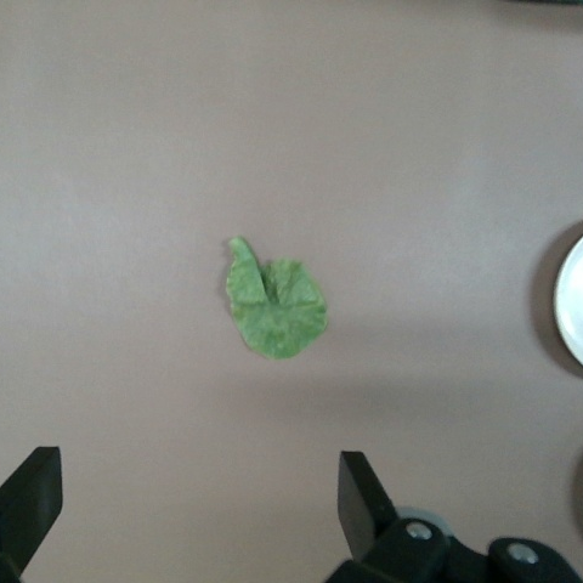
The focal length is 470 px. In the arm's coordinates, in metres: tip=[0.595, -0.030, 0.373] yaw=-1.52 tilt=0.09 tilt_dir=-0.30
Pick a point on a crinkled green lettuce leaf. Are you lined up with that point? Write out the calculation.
Crinkled green lettuce leaf: pixel (277, 300)
Spot straight below the gripper: (212, 349)
Error right in the image ≈ 0.074 m
Error up in the image ≈ 0.055 m
Image right, in the arm's axes = (cos(yaw), sin(yaw)) = (cos(-1.52), sin(-1.52)) = (0.051, -0.999)
Image up, in the arm's axes = (-sin(yaw), cos(yaw)) = (0.999, 0.051)
Move = error right × image right + error up × image up = 0.074 × (0.051, -0.999) + 0.055 × (0.999, 0.051) = (0.059, -0.071) m
New position = tip + move = (0.595, -0.030) + (0.059, -0.071) = (0.654, -0.101) m
Distance to move = √(0.059² + (-0.071)²) = 0.092 m
Lined up (within 0.02 m)? 0.092 ≥ 0.02, so no
